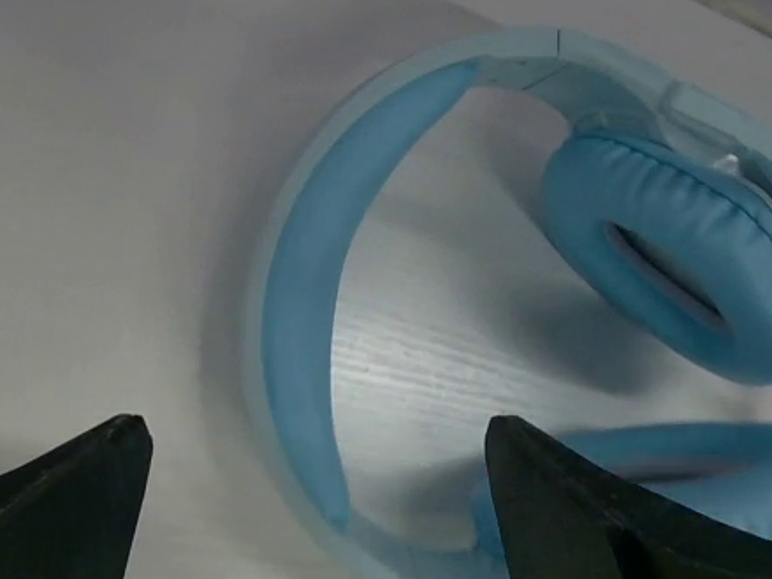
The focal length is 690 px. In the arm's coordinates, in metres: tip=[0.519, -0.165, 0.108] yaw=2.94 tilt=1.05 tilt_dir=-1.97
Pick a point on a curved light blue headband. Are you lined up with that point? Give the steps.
Curved light blue headband: at (595, 83)
Spot straight below the gripper: (267, 431)
Gap right in the picture: about 0.087 m
Gap up in the picture: about 0.099 m
Picture right, in the arm's axes = (cos(yaw), sin(yaw)) = (cos(2.94), sin(2.94)) = (-0.980, 0.200)
Picture up, in the arm's axes = (-sin(yaw), cos(yaw)) = (-0.200, -0.980)
Move = gap right * picture right + gap up * picture up = 0.087 * (-0.980, 0.200) + 0.099 * (-0.200, -0.980) = (-0.105, -0.080) m
Target = tip + move = (0.519, -0.165) + (-0.105, -0.080) = (0.414, -0.245) m
Distance to move = sqrt((-0.105)^2 + (-0.080)^2) = 0.132 m
Lined up (within 0.02 m)? 0.132 >= 0.02, so no
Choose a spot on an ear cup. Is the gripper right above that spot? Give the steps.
Ear cup: at (684, 247)
Spot straight below the gripper: (267, 431)
Gap right in the picture: about 0.112 m
Gap up in the picture: about 0.051 m
Picture right, in the arm's axes = (cos(yaw), sin(yaw)) = (cos(2.94), sin(2.94)) = (-0.980, 0.200)
Picture up, in the arm's axes = (-sin(yaw), cos(yaw)) = (-0.200, -0.980)
Move = gap right * picture right + gap up * picture up = 0.112 * (-0.980, 0.200) + 0.051 * (-0.200, -0.980) = (-0.120, -0.028) m
Target = tip + move = (0.519, -0.165) + (-0.120, -0.028) = (0.399, -0.193) m
Distance to move = sqrt((-0.120)^2 + (-0.028)^2) = 0.123 m
Lined up (within 0.02 m)? 0.123 >= 0.02, so no
